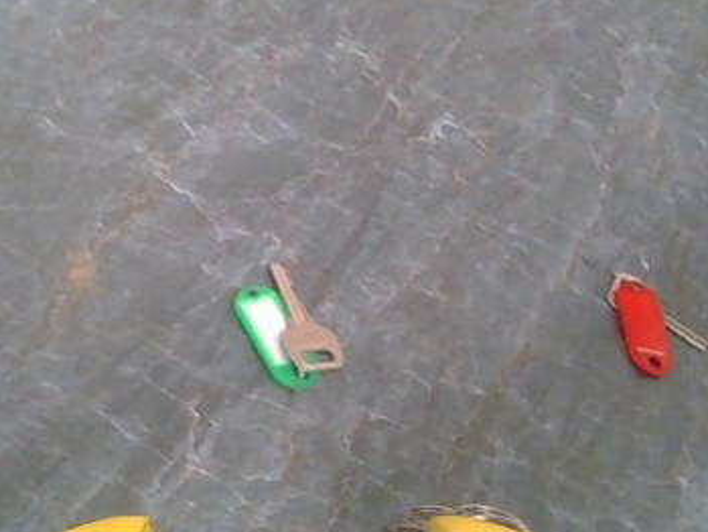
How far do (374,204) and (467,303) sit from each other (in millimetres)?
64

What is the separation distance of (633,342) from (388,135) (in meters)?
0.153

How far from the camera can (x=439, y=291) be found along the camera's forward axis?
0.360 meters

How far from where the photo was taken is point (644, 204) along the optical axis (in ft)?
1.435

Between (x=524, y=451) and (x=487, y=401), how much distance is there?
0.024m

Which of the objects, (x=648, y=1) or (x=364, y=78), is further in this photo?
(x=648, y=1)

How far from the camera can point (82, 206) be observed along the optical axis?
0.328 m

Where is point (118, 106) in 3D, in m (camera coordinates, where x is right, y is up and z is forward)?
(-0.111, 0.075, 0.367)

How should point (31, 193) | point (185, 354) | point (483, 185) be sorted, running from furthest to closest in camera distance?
point (483, 185) → point (31, 193) → point (185, 354)

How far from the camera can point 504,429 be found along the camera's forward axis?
12.92 inches

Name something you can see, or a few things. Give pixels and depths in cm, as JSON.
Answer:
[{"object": "red key", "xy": [640, 321], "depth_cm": 37.8}, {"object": "green key", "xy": [285, 331], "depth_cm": 31.9}]

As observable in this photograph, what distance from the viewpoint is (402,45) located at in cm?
45.8

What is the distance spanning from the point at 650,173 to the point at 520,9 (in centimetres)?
14.1

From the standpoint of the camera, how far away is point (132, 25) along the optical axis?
1.319 ft

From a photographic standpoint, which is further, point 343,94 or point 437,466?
point 343,94

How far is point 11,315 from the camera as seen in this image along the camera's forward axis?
290mm

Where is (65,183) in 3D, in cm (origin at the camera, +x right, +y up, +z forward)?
(-12.4, 3.5, 33.3)

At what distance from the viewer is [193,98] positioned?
0.384 meters
